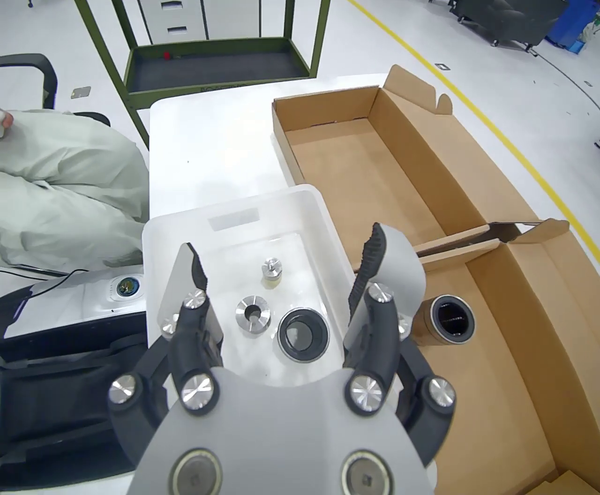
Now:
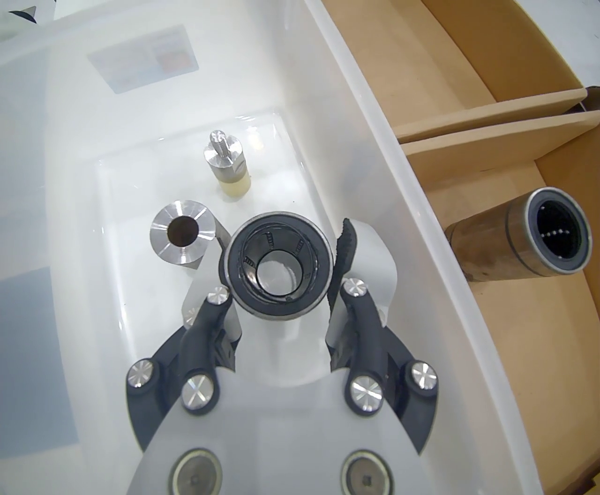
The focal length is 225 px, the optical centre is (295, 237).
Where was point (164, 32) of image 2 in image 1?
[248, 210]
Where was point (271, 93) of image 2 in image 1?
[296, 224]
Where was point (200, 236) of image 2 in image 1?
[262, 316]
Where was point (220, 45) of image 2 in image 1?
[273, 211]
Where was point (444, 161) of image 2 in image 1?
hidden
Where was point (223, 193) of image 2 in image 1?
[265, 284]
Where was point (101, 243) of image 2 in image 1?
hidden
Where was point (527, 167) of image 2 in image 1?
[459, 268]
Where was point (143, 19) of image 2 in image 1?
[240, 206]
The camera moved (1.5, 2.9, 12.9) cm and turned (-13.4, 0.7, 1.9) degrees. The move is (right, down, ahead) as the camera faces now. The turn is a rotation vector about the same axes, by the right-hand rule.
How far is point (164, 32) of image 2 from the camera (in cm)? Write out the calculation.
Same point in image 1: (248, 210)
Lens distortion: too large to triangulate
Estimated depth ≈ 12.3 cm
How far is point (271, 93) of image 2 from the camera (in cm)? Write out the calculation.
Same point in image 1: (296, 224)
Lens distortion: small
With the camera's turn undone = (296, 224) rotated by (13.4, -0.7, -1.9) degrees = (292, 169)
Disparity in y = 169 - 93 = 76 px
Pixels from centre = 169 - 237 = -68 px
Depth = (focal length × move down - pixels from centre × move ahead) / disparity = (225 × 2.9 - (-68) × 12.9) / 76 = (652.5 - (-877.2)) / 76 = 1529.7 / 76 = 20.1 cm
